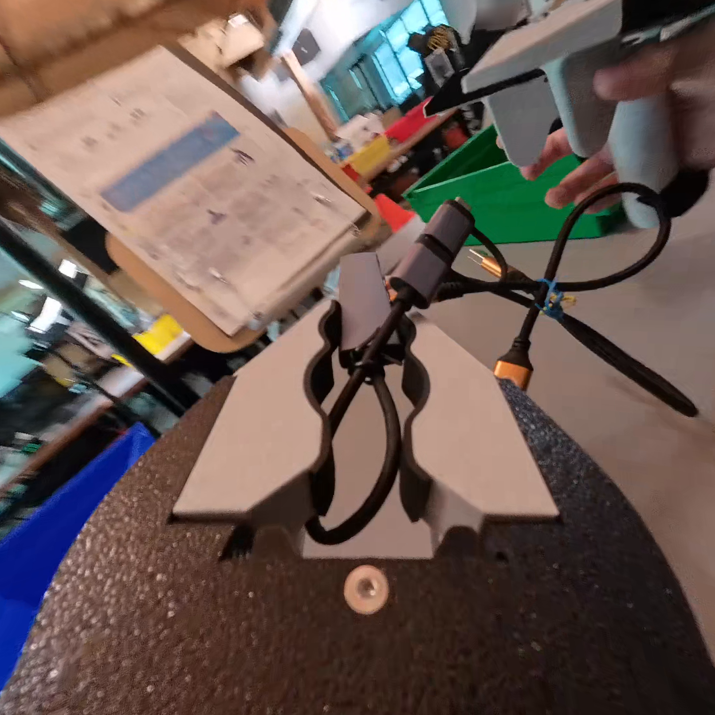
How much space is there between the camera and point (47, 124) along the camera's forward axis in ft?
1.668

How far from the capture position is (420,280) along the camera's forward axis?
0.120 meters

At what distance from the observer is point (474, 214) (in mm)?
445

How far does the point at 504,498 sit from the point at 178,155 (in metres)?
0.623

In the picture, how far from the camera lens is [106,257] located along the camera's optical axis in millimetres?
1443

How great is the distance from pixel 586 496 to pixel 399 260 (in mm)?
623

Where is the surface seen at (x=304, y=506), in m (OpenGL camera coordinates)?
(-0.010, -0.029, -0.072)

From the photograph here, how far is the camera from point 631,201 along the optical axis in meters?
0.212

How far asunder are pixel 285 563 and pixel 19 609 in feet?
1.690

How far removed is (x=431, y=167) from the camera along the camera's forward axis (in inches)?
90.49

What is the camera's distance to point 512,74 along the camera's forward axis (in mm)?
147

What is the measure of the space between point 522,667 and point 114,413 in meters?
1.977

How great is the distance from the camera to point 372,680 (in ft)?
0.143

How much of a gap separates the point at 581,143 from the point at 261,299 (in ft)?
1.305

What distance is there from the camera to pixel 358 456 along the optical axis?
1.036 feet

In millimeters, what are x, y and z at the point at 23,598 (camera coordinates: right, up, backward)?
(-343, -246, -393)

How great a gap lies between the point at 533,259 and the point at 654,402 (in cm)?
23.3

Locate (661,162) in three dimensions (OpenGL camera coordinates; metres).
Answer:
(0.173, 0.112, -0.192)
